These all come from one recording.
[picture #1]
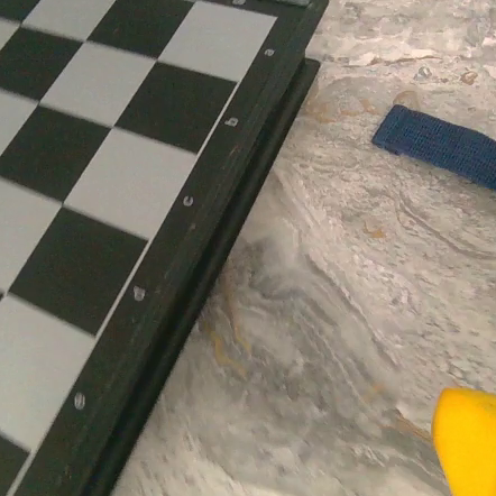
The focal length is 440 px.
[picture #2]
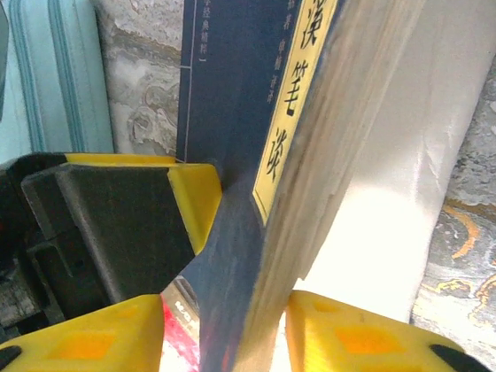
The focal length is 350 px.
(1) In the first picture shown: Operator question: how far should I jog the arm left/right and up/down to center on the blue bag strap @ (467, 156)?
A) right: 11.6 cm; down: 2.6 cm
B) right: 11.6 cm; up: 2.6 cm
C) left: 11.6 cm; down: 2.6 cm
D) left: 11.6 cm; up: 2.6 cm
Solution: B
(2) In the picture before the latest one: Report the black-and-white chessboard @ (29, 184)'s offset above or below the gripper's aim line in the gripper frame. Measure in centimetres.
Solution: up: 1.9 cm
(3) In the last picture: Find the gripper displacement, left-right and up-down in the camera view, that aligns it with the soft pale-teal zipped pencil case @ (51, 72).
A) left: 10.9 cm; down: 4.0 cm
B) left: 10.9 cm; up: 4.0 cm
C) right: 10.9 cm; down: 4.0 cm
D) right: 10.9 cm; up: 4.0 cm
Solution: B
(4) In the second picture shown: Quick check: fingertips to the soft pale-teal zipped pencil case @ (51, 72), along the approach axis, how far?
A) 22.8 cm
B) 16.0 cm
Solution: B
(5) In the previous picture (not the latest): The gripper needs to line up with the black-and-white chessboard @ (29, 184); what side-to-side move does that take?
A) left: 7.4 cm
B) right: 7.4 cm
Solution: A
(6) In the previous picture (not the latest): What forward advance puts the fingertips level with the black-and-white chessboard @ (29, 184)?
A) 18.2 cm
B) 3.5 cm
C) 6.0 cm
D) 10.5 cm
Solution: D
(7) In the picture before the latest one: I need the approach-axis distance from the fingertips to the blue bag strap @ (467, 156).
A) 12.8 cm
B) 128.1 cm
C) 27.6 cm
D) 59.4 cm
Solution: A
